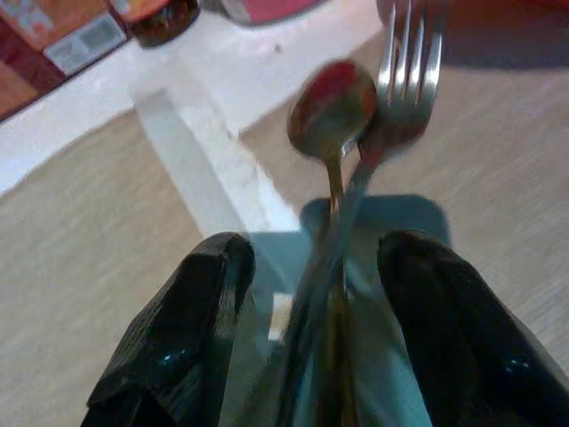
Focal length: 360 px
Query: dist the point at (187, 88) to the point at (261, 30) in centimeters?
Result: 6.1 centimeters.
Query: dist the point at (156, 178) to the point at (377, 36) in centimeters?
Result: 13.0 centimeters.
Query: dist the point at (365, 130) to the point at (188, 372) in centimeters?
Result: 11.7 centimeters.
